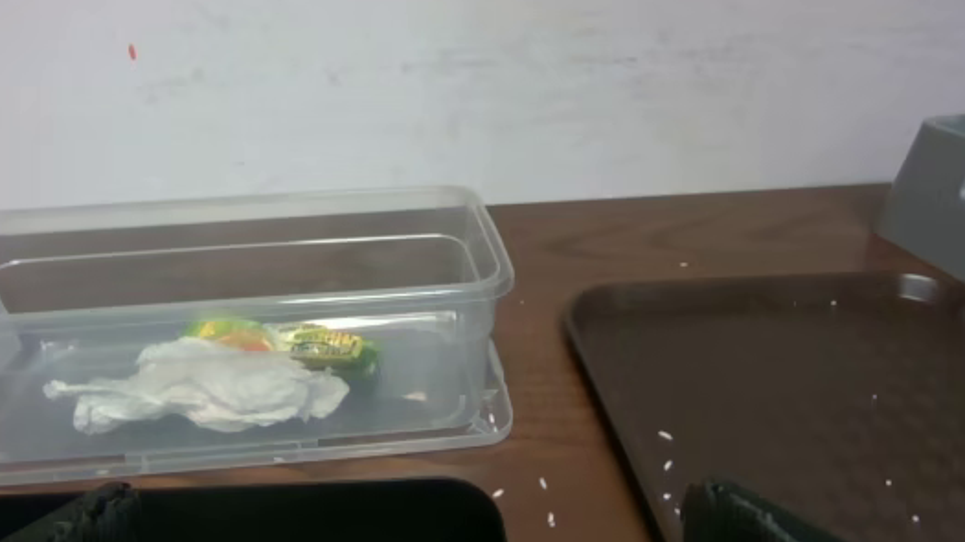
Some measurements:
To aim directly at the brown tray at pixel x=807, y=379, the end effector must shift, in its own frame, down.
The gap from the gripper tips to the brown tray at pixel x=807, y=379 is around 0.36 m.
